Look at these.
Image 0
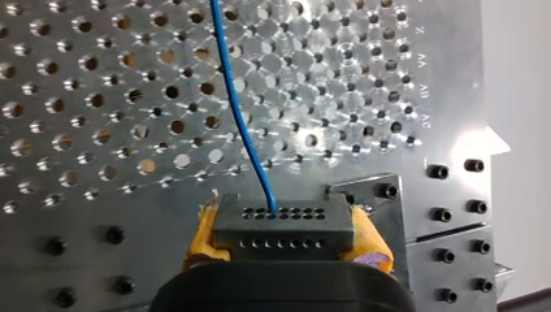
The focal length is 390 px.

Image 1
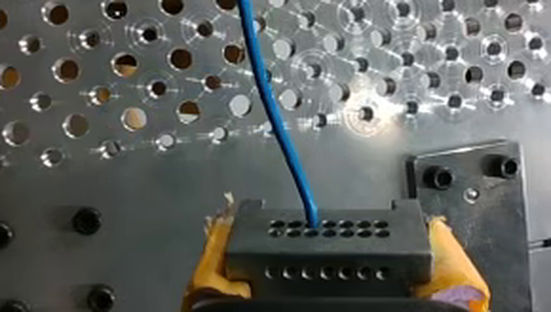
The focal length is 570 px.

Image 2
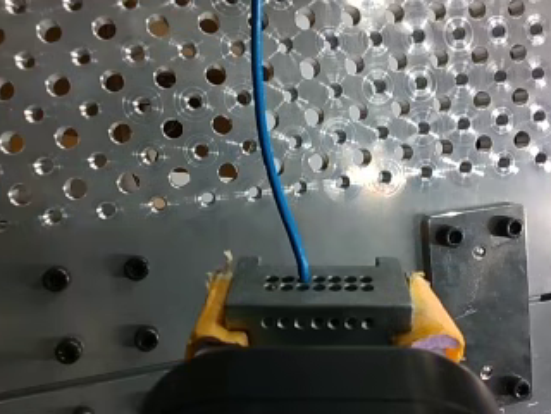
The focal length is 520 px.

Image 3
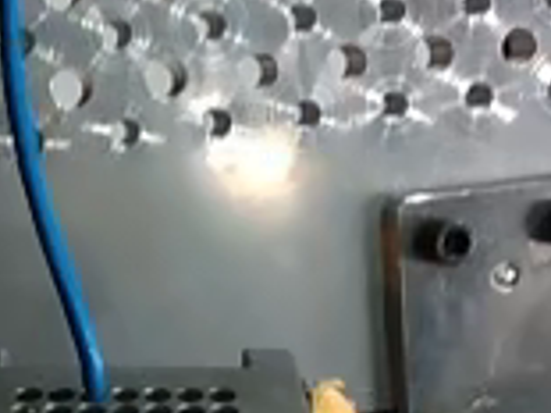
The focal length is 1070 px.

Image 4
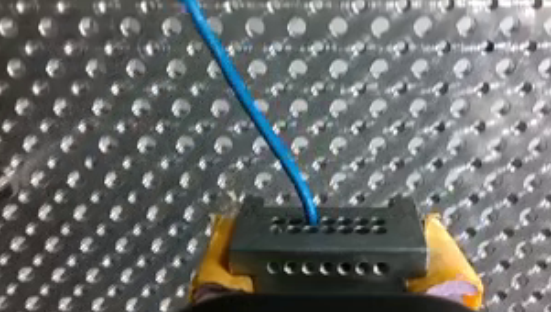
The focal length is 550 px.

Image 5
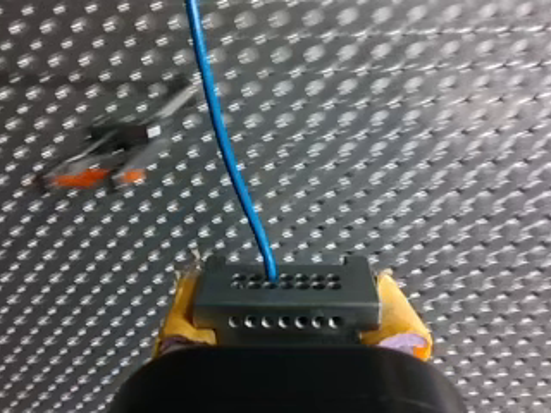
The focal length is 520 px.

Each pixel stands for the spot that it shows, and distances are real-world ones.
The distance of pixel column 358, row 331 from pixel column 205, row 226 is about 26.2cm.
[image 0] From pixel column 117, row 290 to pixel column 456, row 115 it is 24.5cm.
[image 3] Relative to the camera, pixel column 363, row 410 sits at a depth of 24.5cm.
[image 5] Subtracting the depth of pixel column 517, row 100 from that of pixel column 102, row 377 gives 11.7cm.
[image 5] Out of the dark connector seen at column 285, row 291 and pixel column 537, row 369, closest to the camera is the dark connector seen at column 285, row 291.
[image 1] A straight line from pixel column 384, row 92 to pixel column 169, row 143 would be 8.9cm long.
